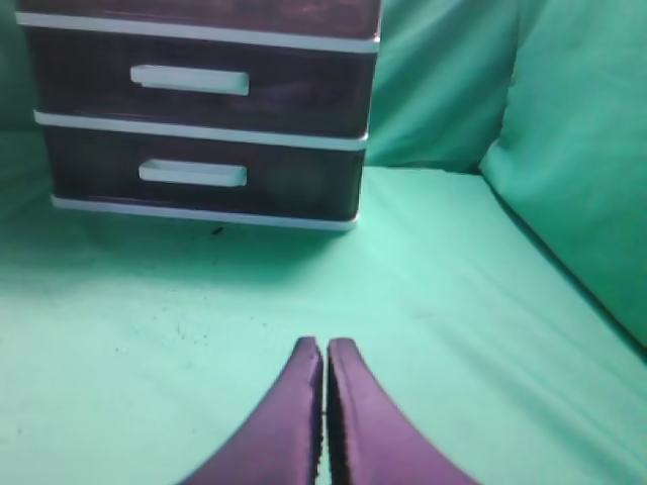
1. Note to self: check how much farther point (234, 42) is from the camera than point (407, 367).
(1) 0.14 m (2) 0.04 m (3) 0.06 m (4) 0.09 m
4
2. Does the camera see point (575, 212) at a greater distance than point (382, 378)?
(1) No (2) Yes
2
3. Find the depth of point (631, 125).
(1) 1.78 m (2) 0.83 m (3) 0.39 m
3
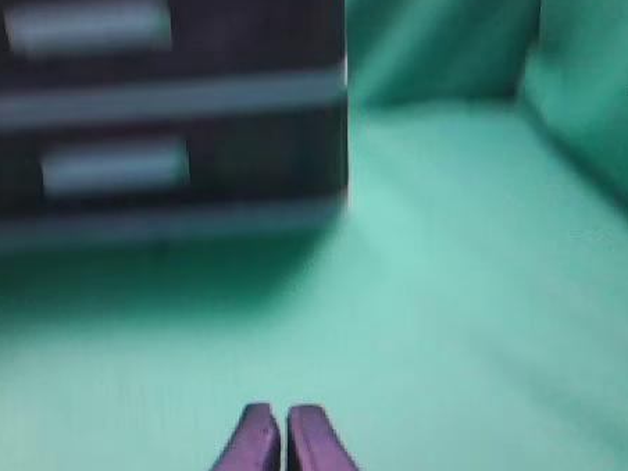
4. Note to self: check how much farther point (213, 222) is from the camera than point (520, 445).
(1) 0.09 m (2) 0.20 m (3) 0.04 m
2
5. Does the camera see point (275, 82) at a greater distance than point (456, 423)?
(1) Yes (2) No
1
6. Find the depth of point (548, 300).
(1) 1.21 m (2) 0.59 m (3) 0.41 m (4) 0.84 m
3
